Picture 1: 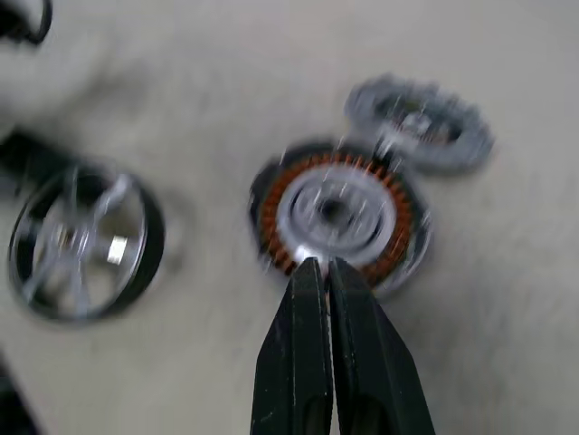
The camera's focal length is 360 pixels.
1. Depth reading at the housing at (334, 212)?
About 16.2 centimetres
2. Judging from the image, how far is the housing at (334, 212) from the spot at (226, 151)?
About 7.9 centimetres
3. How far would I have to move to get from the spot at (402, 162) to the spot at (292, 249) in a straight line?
About 7.0 centimetres
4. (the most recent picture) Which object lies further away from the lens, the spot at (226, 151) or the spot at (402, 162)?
The spot at (226, 151)
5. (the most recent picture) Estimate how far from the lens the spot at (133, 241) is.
About 17.0 centimetres
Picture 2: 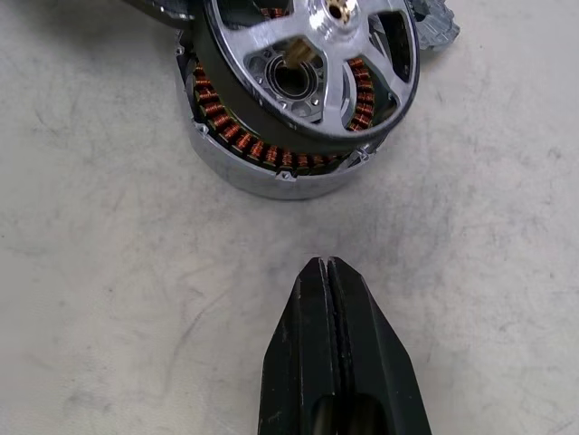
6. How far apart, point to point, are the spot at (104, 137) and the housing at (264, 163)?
About 5.7 centimetres
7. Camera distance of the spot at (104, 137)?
About 12.3 centimetres
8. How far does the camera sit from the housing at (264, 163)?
About 11.8 centimetres
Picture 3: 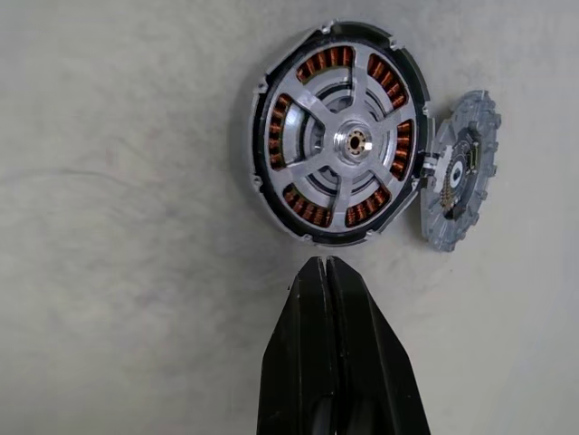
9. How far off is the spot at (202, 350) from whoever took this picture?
About 13.2 centimetres
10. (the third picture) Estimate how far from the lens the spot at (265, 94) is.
About 11.2 centimetres
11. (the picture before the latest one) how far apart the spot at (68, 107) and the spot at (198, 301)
About 8.2 centimetres
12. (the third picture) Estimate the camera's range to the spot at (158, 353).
About 12.4 centimetres
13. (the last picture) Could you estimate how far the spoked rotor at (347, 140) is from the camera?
About 12.5 centimetres
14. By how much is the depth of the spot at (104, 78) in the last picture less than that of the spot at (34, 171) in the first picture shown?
7.2 centimetres
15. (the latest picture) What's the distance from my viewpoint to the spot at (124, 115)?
About 11.0 centimetres
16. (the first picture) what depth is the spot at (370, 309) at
About 7.5 centimetres
